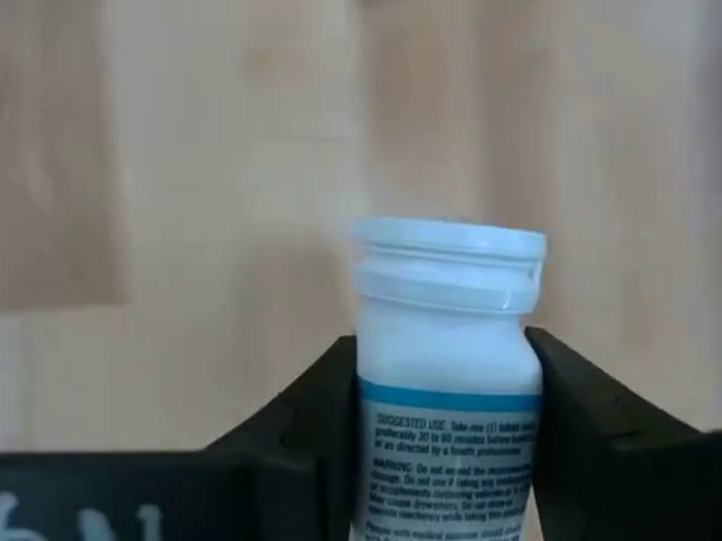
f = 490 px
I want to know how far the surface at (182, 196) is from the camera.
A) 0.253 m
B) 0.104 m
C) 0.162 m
C) 0.162 m
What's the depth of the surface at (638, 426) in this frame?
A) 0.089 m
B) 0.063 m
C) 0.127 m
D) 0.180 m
B) 0.063 m
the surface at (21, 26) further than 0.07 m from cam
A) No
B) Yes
B) Yes
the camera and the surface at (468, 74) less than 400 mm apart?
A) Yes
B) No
A) Yes
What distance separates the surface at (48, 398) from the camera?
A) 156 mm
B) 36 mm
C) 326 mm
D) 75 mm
A) 156 mm
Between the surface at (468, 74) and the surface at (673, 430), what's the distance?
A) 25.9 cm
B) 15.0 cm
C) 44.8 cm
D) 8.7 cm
B) 15.0 cm
